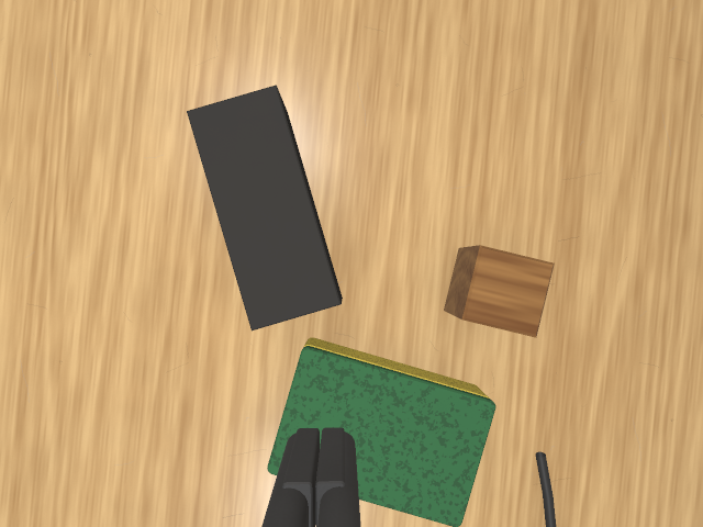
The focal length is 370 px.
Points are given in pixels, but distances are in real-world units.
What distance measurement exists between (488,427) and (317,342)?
109 millimetres

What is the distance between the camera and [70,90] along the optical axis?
0.237 meters

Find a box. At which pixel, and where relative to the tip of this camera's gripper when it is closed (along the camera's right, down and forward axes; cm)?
(265, 208), offset (-3.4, -11.0, 4.5)

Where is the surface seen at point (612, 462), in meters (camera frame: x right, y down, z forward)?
(0.169, 0.129, 0.239)

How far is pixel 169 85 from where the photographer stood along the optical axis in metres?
0.237

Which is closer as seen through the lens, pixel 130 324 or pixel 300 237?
pixel 300 237

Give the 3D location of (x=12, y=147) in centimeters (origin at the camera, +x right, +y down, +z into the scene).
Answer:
(-21.8, -7.4, 23.7)

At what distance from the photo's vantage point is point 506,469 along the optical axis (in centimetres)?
23.9

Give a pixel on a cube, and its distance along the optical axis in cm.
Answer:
[499, 289], 19.7 cm

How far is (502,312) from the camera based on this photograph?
0.197 meters

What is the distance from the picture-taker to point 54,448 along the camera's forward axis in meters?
0.237

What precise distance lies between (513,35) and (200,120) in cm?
20.3

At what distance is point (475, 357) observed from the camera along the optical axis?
0.783 ft

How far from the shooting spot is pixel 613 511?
9.42 inches

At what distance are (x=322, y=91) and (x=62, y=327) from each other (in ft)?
0.743

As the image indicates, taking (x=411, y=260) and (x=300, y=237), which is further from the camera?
(x=411, y=260)

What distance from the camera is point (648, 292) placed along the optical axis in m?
0.239

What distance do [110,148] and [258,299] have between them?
5.72 inches

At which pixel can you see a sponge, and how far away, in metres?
[392, 427], 0.208 metres
